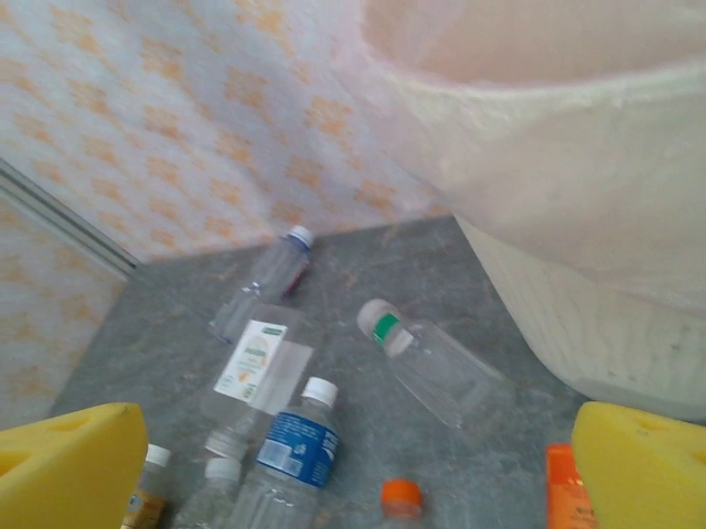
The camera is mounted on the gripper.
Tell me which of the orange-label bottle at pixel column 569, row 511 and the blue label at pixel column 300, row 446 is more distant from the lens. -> The more distant is the blue label.
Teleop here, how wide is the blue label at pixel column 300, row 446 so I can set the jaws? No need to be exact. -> The blue label at pixel column 300, row 446: about 6 centimetres.
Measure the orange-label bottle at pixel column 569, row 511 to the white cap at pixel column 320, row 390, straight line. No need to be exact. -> My estimate is 23 centimetres.
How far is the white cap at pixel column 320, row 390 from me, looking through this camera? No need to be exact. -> It's roughly 41 centimetres from the lens.
